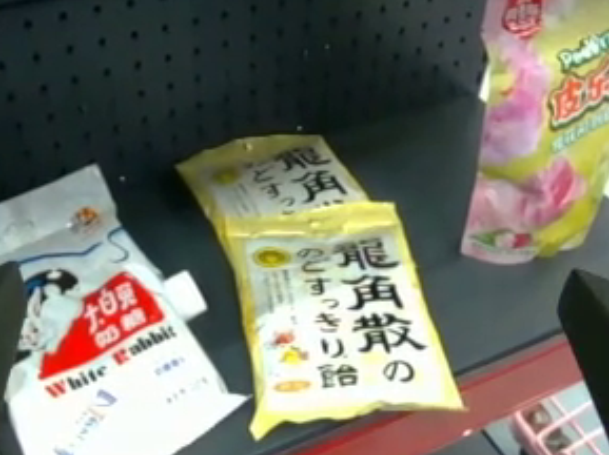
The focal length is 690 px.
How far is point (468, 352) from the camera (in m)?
0.468
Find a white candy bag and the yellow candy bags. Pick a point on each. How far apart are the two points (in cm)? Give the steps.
White candy bag: pixel (100, 363), depth ≈ 41.3 cm
Yellow candy bags: pixel (342, 321), depth ≈ 45.2 cm
Gap across the image ≈ 15.2 cm
Depth gap = 45.2 − 41.3 = 3.9 cm
Straight-line distance = √(gap across the image² + depth gap²) = √(15.2² + 3.9²) = 15.7 cm
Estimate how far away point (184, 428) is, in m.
0.411
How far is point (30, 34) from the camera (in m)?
0.468
